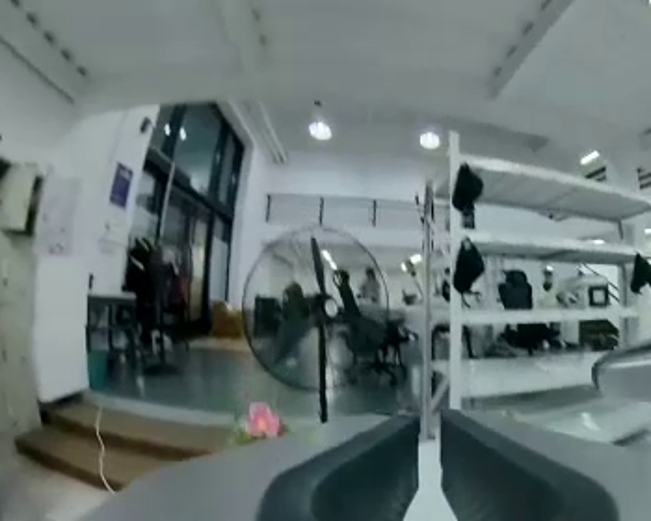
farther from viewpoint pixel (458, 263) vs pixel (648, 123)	pixel (648, 123)
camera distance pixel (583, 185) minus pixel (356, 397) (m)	-1.0
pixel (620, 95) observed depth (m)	1.4
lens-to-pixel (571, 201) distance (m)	1.5
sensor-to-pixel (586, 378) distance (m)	1.0
